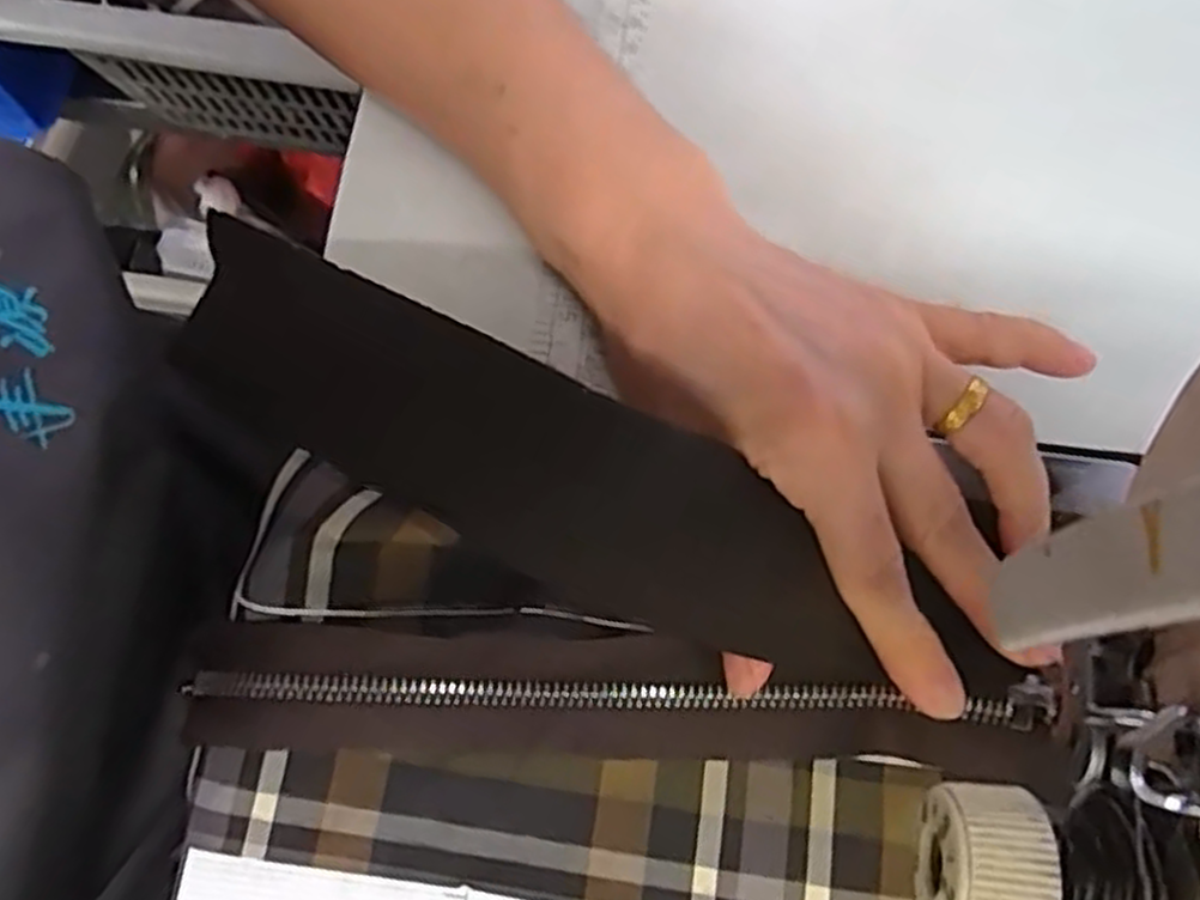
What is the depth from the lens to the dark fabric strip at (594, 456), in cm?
24.2
